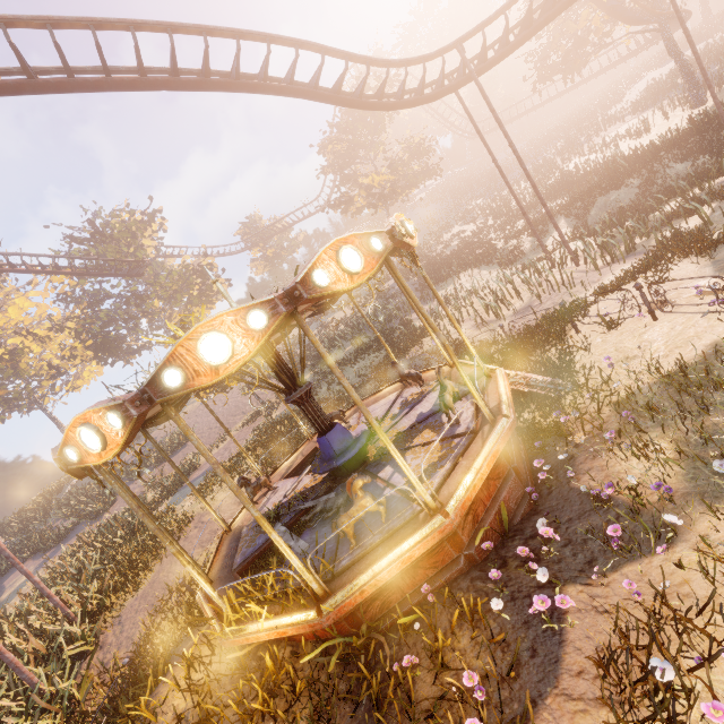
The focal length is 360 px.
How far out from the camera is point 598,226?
51.2ft

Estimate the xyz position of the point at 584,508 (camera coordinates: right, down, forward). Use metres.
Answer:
(3.55, 2.34, 5.79)

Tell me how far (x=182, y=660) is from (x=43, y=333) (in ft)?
136

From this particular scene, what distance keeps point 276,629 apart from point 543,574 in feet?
11.9

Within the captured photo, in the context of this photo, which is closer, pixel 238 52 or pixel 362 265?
pixel 362 265

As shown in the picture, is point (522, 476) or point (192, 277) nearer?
point (522, 476)

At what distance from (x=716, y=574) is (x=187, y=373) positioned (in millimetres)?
6197

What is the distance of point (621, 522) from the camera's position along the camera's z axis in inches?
205

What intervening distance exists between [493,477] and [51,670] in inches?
450

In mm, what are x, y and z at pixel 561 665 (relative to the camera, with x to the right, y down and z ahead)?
(2077, 3160, 3766)

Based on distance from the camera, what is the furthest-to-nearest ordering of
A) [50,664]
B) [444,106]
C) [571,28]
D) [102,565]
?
[444,106]
[571,28]
[102,565]
[50,664]

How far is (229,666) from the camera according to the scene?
5371mm

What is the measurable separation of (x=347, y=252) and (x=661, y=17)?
36.3 metres

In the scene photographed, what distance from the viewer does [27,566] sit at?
22.8 metres

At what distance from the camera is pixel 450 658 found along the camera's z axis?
4.33 m

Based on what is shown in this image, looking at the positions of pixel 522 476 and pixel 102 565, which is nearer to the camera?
pixel 522 476

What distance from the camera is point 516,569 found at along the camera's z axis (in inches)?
199

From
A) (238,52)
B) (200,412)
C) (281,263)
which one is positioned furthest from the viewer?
(281,263)

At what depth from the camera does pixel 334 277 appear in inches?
181

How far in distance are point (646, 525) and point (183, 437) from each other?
2902cm

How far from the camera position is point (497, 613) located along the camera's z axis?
14.9 feet

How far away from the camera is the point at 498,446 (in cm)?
557

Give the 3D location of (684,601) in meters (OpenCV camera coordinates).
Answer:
(3.43, 2.54, 3.84)
